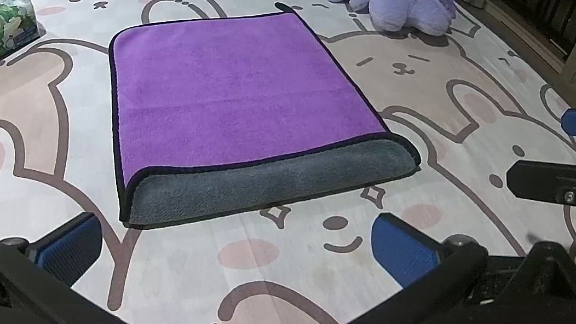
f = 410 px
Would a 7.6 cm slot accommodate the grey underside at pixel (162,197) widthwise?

yes

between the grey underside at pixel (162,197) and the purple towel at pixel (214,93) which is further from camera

the purple towel

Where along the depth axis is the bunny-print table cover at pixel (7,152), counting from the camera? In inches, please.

14.9 in

